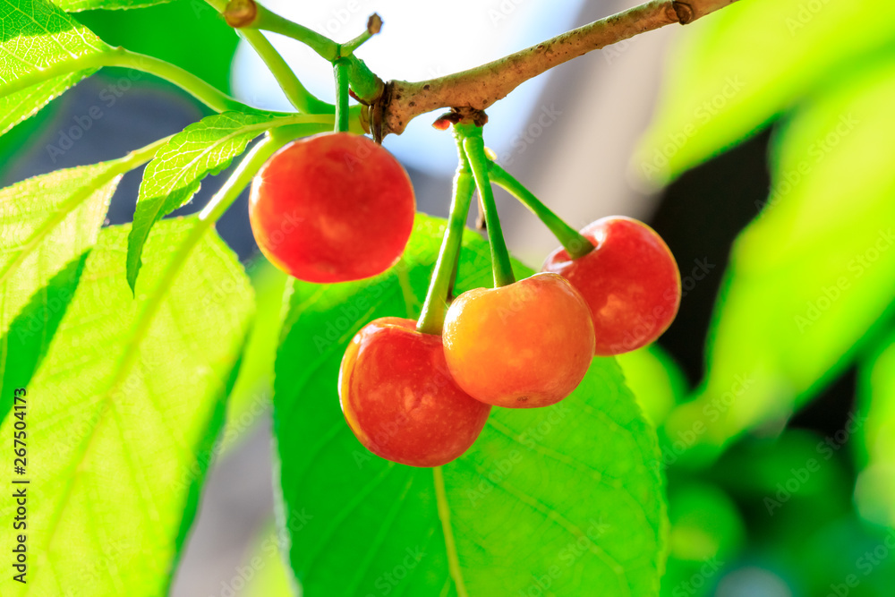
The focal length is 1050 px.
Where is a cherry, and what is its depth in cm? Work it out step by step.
Position in the image: (331, 208)
Endpoints: (249, 209), (415, 206)
Span in the image = √((415 - 249)² + (209 - 206)²) = 166 px
True span ≈ 2.1 cm
Distance = focal length × true span / span in the image = 1050 × 2.1 / 166 = 13.3 cm
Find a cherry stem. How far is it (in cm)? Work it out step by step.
Position in the image: (448, 247)
Endpoints: (430, 333), (461, 136)
Span in the image = √((461 - 430)² + (333 - 136)²) = 199 px
True span ≈ 3.0 cm
Distance = focal length × true span / span in the image = 1050 × 3.0 / 199 = 15.8 cm
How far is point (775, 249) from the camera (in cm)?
21.6
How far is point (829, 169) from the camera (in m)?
0.21
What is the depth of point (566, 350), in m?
0.14
